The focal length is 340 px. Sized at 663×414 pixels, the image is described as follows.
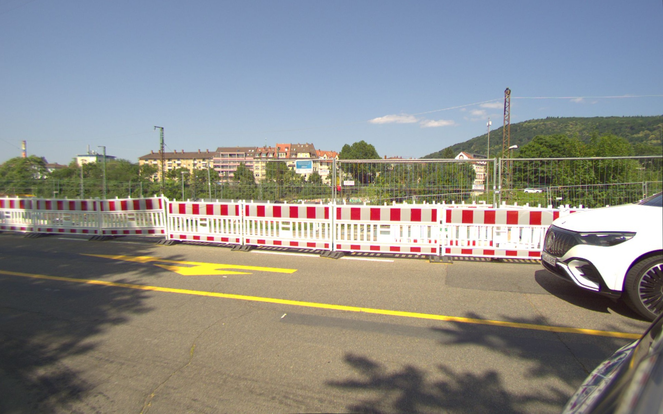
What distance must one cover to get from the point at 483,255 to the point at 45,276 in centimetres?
797

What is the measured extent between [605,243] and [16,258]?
995 centimetres

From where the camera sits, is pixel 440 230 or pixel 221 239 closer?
pixel 440 230

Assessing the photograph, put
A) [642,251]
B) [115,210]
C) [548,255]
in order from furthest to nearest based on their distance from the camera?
1. [115,210]
2. [548,255]
3. [642,251]

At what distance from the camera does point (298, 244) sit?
7385 mm

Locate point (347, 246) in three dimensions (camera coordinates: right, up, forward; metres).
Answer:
(0.43, -0.86, 7.04)

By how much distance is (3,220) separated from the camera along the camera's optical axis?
1311cm

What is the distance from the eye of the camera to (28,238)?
938cm

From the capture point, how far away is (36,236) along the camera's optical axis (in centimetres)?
945

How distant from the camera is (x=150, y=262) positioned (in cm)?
663

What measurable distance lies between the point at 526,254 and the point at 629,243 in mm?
2923

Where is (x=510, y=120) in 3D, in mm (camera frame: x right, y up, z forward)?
(16359, 7092, 30547)

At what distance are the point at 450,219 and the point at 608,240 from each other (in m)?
2.77

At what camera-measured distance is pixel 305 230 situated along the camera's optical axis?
10230mm

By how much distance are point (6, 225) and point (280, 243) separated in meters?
11.2

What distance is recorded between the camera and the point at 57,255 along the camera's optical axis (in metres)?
7.25

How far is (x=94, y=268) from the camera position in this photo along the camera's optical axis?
6.21 meters

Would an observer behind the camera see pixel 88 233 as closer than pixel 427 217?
No

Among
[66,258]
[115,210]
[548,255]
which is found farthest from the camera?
[115,210]

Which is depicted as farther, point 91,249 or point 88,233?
point 88,233

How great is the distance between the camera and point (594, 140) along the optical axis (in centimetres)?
2029

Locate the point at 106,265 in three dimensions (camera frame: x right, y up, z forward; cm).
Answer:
(-407, -112, 634)

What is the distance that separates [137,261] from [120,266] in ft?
1.54
